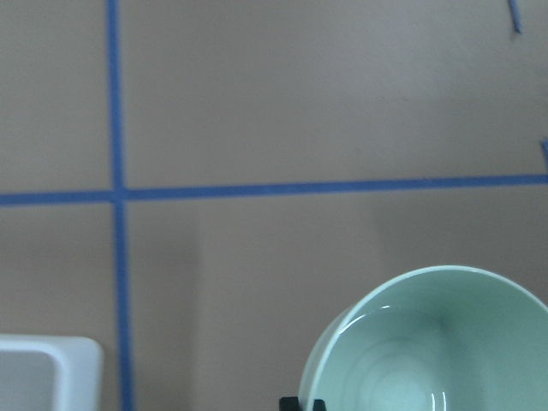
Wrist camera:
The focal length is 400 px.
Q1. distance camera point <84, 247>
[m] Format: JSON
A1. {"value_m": 0.328}

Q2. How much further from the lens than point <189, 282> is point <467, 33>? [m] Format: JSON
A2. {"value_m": 0.078}

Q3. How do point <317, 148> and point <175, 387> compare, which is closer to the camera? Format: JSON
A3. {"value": "point <175, 387>"}

